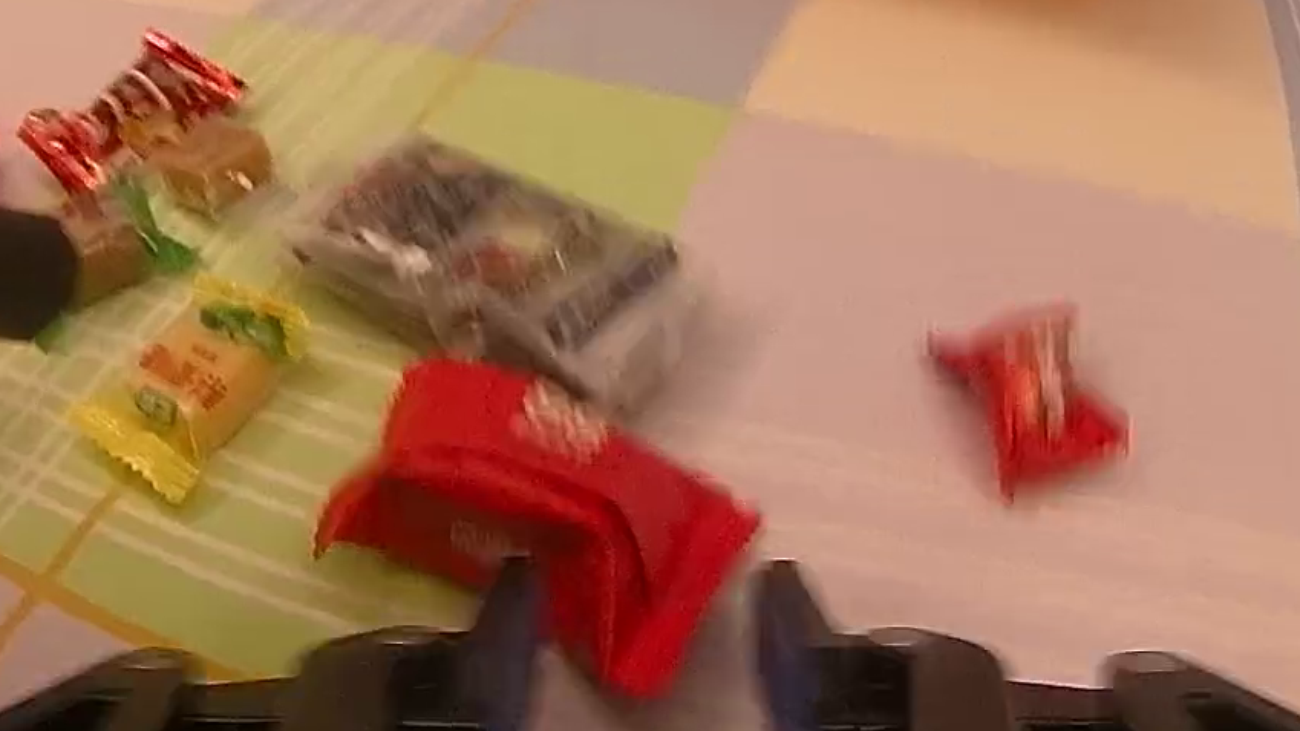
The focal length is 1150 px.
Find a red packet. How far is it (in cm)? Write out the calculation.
Position in the image: (527, 494)
Edge pixels: (379, 444), (711, 606)
Apparent size = sqrt((711 - 379)^2 + (606 - 444)^2) = 369 px
Real size: about 4.8 cm
Distance = focal length * real size / apparent size = 1150 * 4.8 / 369 = 15.0 cm
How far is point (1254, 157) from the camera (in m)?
0.28
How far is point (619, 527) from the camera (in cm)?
14.4
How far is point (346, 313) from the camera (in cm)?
22.9
